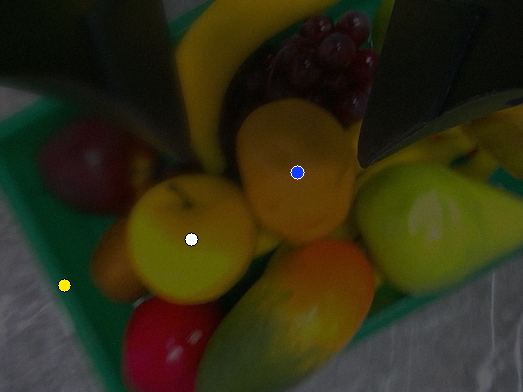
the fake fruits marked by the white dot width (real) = 3.0 inches
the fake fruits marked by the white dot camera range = 6.9 inches
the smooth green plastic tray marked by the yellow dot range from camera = 8.6 inches
